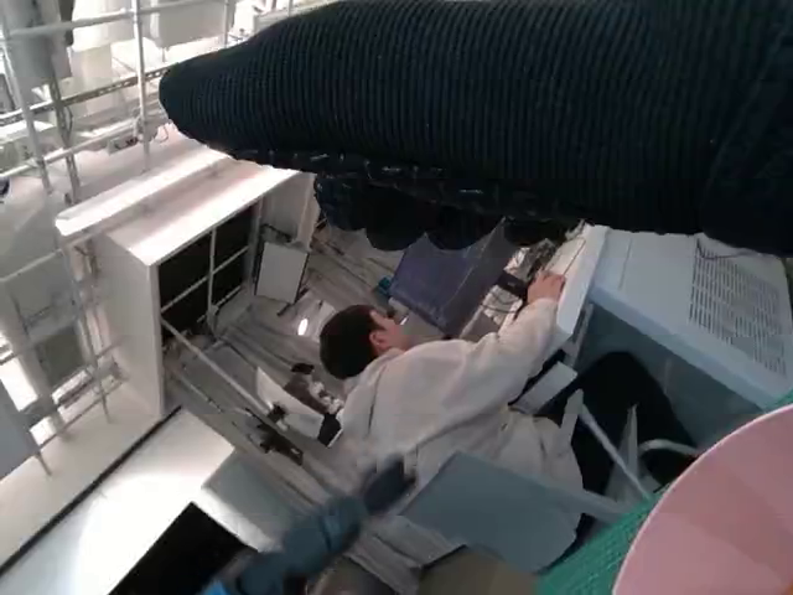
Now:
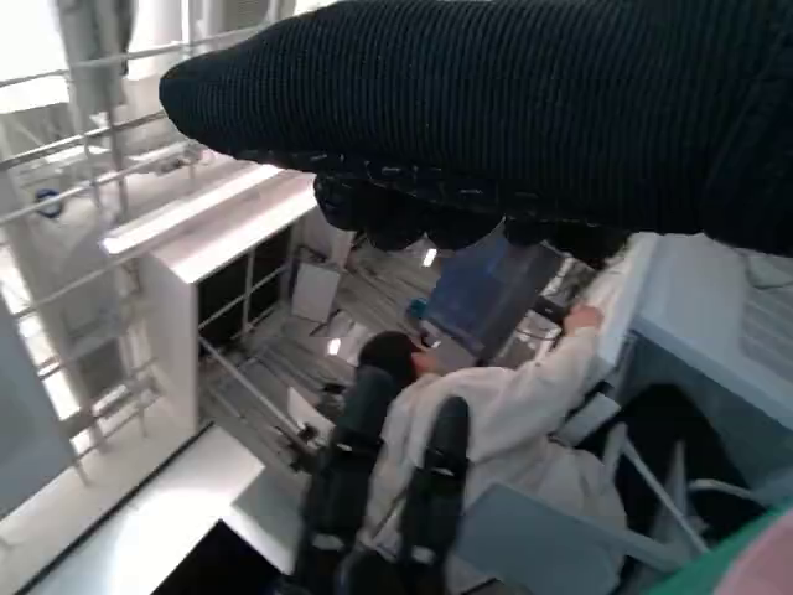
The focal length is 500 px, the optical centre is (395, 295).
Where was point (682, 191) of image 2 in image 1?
on the gripper
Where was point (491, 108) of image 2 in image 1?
on the gripper
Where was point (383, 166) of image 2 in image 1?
on the gripper
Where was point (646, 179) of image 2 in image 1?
on the gripper
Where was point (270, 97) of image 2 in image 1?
on the gripper
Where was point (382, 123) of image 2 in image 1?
on the gripper
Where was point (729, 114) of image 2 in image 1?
on the gripper
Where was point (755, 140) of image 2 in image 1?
on the gripper
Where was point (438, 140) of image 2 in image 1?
on the gripper
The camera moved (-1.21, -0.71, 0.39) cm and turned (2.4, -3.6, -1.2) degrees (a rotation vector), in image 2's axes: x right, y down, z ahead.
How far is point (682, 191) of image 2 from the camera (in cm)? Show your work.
Same point in image 1: it moves with the camera, so can't triangulate
Depth by eye ≈ 5.5 cm
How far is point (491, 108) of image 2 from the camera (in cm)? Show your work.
Same point in image 1: it moves with the camera, so can't triangulate
Depth by eye ≈ 5.9 cm
